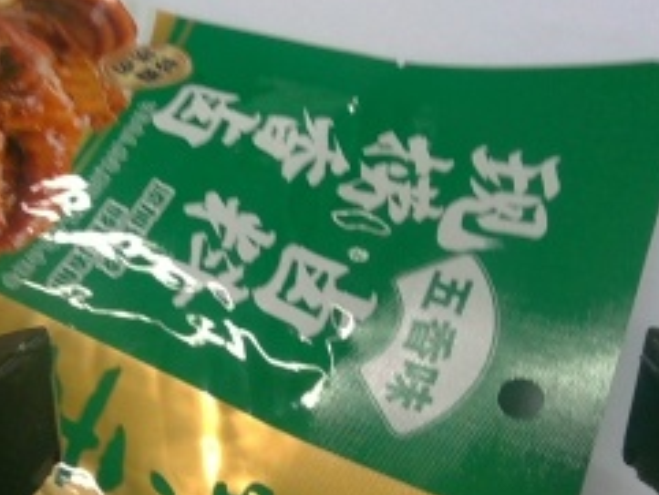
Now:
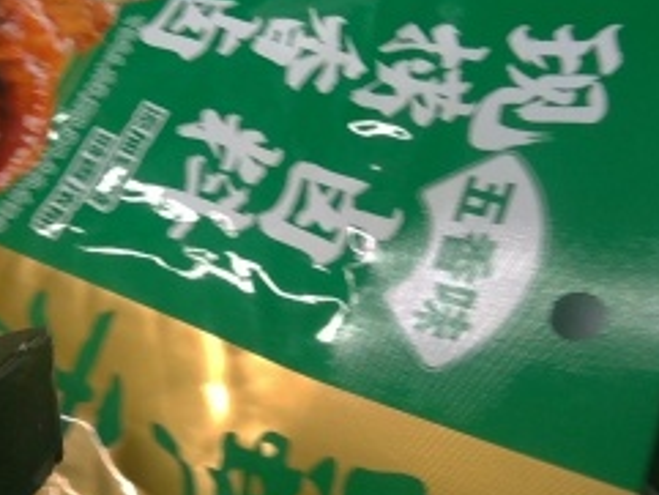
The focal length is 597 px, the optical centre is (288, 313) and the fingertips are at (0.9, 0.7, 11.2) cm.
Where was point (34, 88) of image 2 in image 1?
[52, 159]
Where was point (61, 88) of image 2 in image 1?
[77, 161]
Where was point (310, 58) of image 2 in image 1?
[302, 154]
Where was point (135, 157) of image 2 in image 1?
[143, 229]
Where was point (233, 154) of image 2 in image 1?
[232, 233]
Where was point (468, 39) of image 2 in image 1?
[438, 151]
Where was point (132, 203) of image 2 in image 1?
[139, 272]
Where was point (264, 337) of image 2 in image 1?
[253, 398]
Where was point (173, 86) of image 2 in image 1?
[180, 168]
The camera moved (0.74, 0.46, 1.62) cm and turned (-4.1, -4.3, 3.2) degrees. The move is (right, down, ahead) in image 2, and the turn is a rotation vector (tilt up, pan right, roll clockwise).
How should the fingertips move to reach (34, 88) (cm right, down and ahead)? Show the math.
Same point in image 1: (52, 159)
Lens distortion: small
Without the rotation = (52, 159) rotated by (4.1, 4.3, -3.2) degrees = (89, 130)
Disparity in x = 89 - 34 = 55 px
Pixels from centre = 89 - 288 = -199 px
Depth = (focal length * move right - pixels from centre * move ahead) / disparity = (597 * 0.74 - (-199) * 1.62) / 55 = (441.78 - (-322.38)) / 55 = 764.16 / 55 = 13.9 cm
Right of the camera = (x - centre x) * depth / focal length = (34 - 288) * 13.9 / 597 = -5.9 cm
Down from the camera = (y - centre y) * depth / focal length = (88 - 313) * 13.9 / 597 = -5.2 cm
From the fingertips = (right, down, depth) - fingertips = (-5.9, -5.2, 13.9) - (0.9, 0.7, 11.2) = (-6.8, -5.9, 2.7) cm
Between the fingers? no
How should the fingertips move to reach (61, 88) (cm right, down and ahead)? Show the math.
Same point in image 1: (77, 161)
Lens distortion: small
Without the rotation = (77, 161) rotated by (4.1, 4.3, -3.2) degrees = (113, 130)
Disparity in x = 113 - 61 = 52 px
Pixels from centre = 113 - 288 = -175 px
Depth = (focal length * move right - pixels from centre * move ahead) / disparity = (597 * 0.74 - (-175) * 1.62) / 52 = (441.78 - (-283.5)) / 52 = 725.28 / 52 = 13.9 cm
Right of the camera = (x - centre x) * depth / focal length = (61 - 288) * 13.9 / 597 = -5.3 cm
Down from the camera = (y - centre y) * depth / focal length = (88 - 313) * 13.9 / 597 = -5.2 cm
From the fingertips = (right, down, depth) - fingertips = (-5.3, -5.2, 13.9) - (0.9, 0.7, 11.2) = (-6.2, -5.9, 2.7) cm
Between the fingers? no
